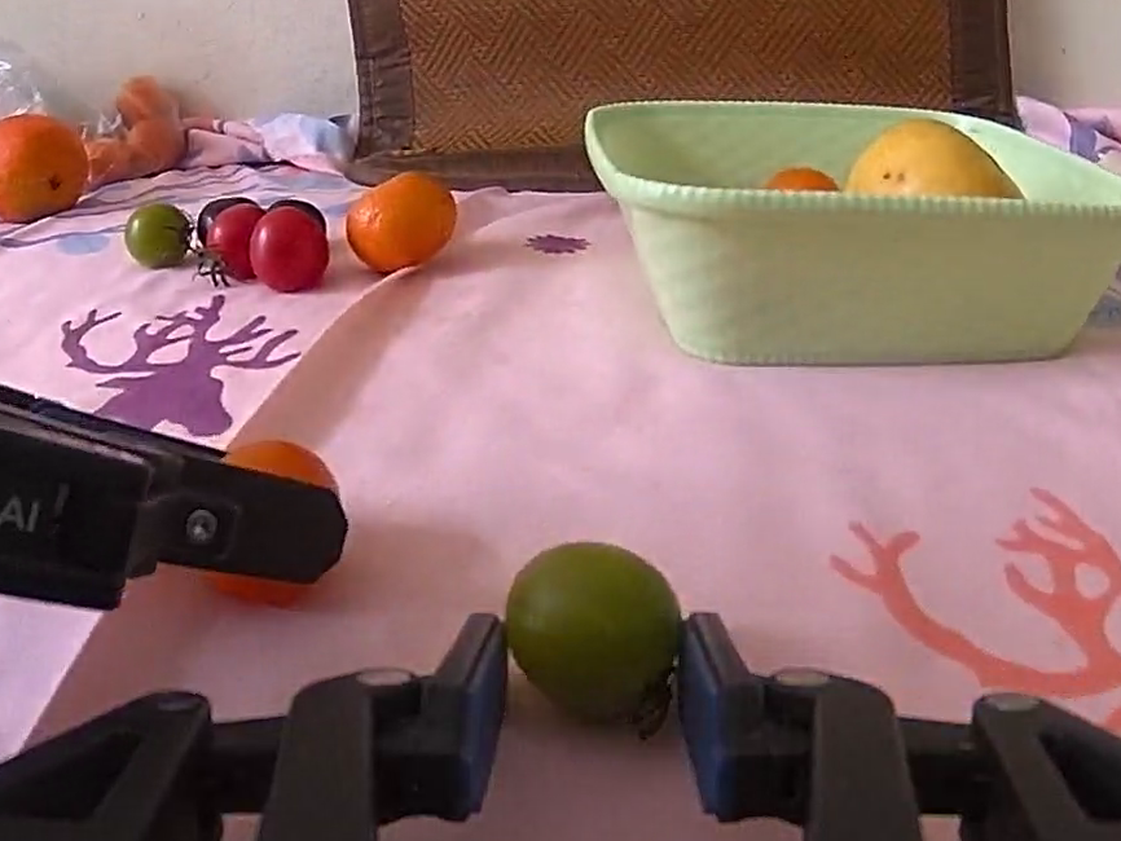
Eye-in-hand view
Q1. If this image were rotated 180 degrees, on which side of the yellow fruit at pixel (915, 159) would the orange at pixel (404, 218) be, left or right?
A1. right

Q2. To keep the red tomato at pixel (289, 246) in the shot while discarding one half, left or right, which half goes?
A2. right

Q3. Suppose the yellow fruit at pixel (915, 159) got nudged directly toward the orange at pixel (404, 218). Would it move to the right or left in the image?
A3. left

